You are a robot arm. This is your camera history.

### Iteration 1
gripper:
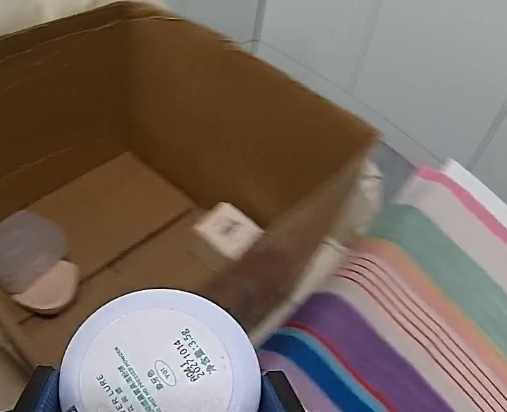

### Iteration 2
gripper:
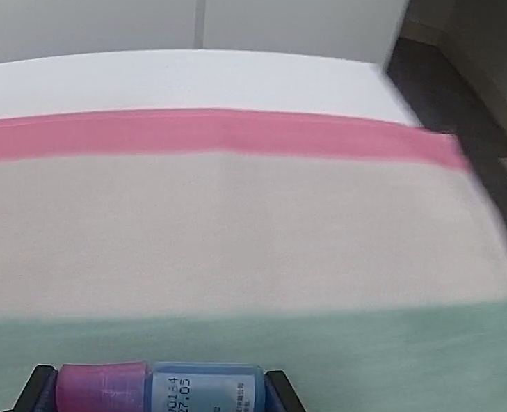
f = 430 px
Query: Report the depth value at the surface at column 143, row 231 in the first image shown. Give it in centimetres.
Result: Approximately 46.6 cm.
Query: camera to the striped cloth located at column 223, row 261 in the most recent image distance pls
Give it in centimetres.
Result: 15.9 cm or so.
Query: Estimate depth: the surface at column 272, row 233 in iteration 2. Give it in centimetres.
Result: About 17.2 cm from the camera.
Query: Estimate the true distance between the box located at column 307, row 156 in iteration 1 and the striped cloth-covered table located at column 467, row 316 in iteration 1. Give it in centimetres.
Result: It's about 26.9 cm.
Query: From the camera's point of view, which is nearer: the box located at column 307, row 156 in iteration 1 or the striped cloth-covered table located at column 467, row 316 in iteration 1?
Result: The closer one is the box.
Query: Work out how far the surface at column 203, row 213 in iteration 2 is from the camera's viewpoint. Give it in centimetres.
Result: 17.2 cm.
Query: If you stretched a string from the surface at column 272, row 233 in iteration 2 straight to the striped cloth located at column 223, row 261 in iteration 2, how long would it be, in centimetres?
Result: Roughly 2.5 cm.
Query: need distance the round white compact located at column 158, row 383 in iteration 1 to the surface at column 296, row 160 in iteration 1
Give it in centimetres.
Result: I'd say 29.4 cm.
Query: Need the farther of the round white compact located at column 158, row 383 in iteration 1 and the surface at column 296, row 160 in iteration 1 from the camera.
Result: The surface at column 296, row 160 in iteration 1 lies farther out.
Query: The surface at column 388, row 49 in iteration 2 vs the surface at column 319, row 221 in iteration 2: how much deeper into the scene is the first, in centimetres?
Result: Just about 75.7 cm.
